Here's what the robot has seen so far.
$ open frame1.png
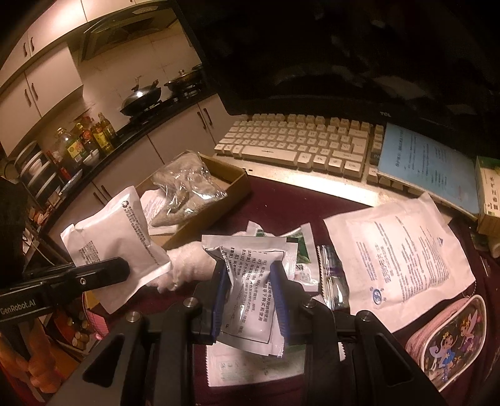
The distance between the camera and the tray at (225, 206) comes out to 26.0cm.
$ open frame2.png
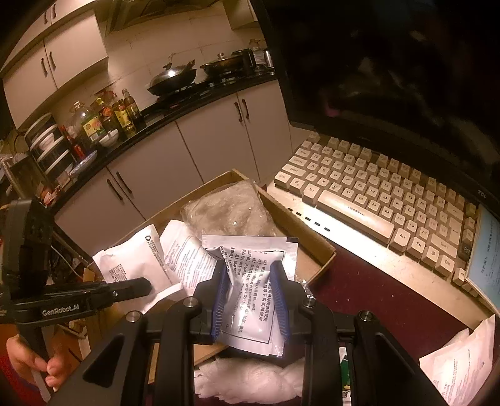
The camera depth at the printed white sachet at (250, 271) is 11.7cm.
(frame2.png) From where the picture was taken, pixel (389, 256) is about 17.1cm away.
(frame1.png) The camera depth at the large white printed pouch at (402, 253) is 11.6cm.
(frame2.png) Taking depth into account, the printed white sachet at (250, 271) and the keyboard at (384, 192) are 19.7cm apart.
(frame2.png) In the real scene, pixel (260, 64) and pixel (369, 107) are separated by 160.0cm, point to point.
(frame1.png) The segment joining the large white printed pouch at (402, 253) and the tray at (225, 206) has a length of 21.8cm.
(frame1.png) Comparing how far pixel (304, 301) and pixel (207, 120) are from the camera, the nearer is pixel (304, 301).
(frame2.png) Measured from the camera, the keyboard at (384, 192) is 19.4cm away.
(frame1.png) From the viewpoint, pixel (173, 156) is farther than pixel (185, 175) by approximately 77.1cm.
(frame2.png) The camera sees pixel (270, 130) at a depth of 120.1cm.
